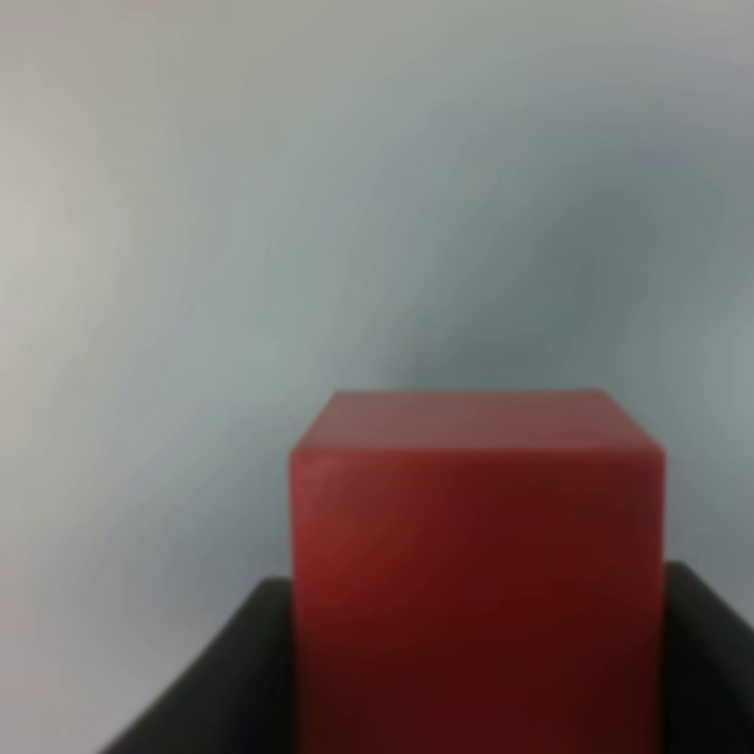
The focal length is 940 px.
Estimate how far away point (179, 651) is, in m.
0.192
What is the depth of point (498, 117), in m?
0.188
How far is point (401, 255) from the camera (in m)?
0.189
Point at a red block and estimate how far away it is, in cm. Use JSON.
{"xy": [479, 530], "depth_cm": 10.0}
